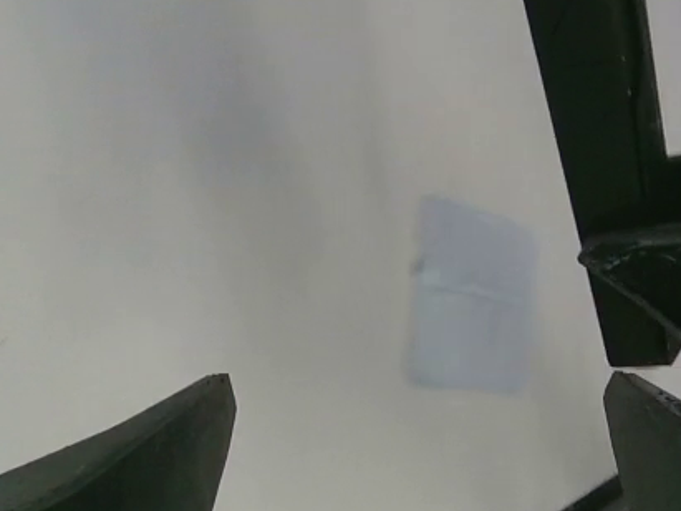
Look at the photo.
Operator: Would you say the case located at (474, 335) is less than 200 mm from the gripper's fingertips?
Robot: nope
